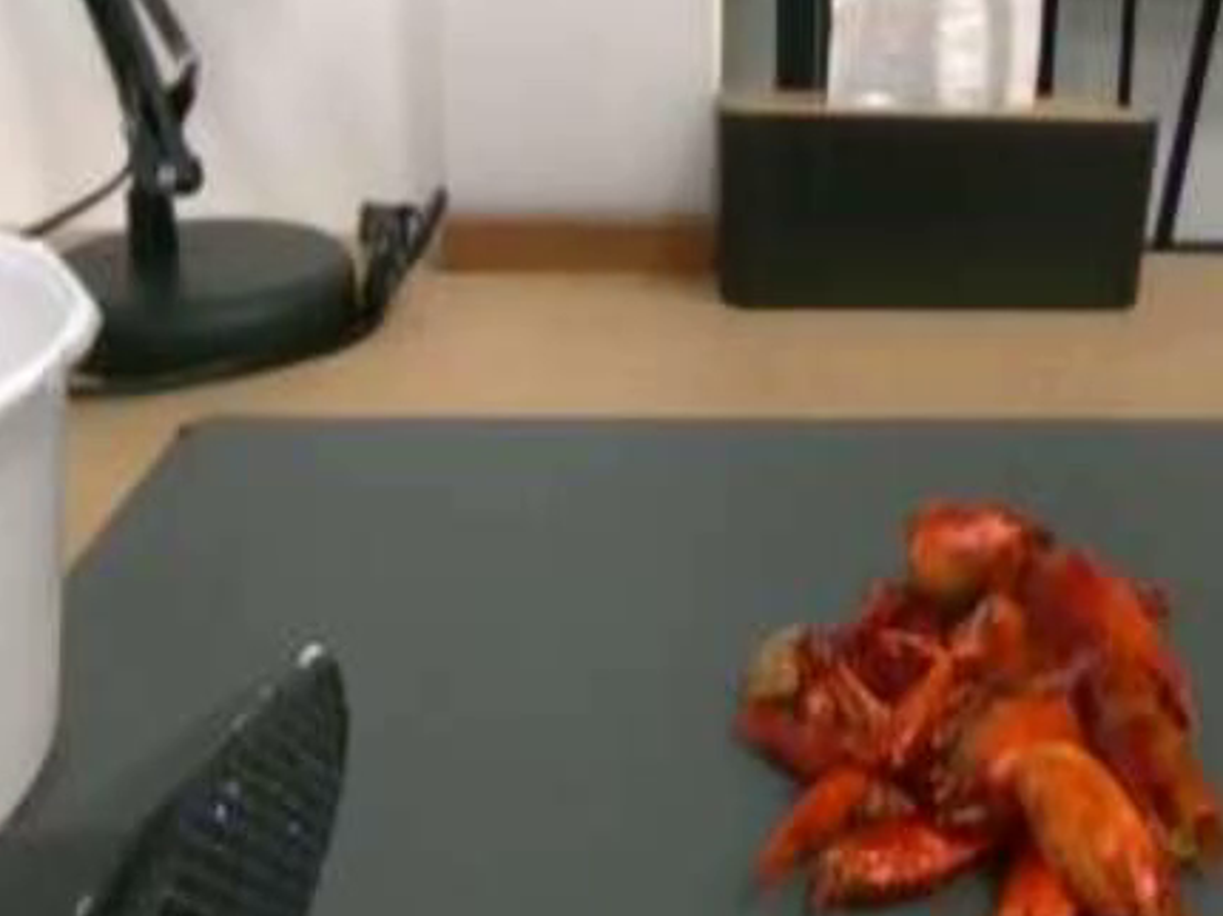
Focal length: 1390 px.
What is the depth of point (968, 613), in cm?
43.2
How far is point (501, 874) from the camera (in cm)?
33.2
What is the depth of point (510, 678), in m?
0.408
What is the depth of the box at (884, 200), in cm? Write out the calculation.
Physical size ≈ 22.5 cm
Edge pixels: (717, 199), (1144, 204)
Apparent size = √((1144 − 717)² + (204 − 199)²) = 427 px
Depth = focal length × physical size / apparent size = 1390 × 22.5 / 427 = 73.2 cm
